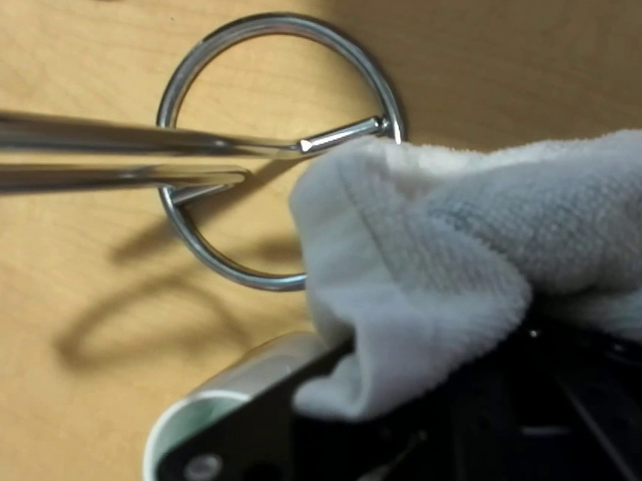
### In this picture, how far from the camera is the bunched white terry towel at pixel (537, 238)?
8.8 centimetres

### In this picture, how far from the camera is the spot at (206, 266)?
29.7 centimetres

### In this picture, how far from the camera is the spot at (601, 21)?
21.8 centimetres

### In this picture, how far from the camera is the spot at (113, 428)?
33.3 centimetres

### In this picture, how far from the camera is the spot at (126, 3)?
29.3 centimetres

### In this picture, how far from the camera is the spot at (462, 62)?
24.0 centimetres

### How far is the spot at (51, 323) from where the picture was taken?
33.9 centimetres

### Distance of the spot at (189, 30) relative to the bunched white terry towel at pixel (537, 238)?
24.4 centimetres

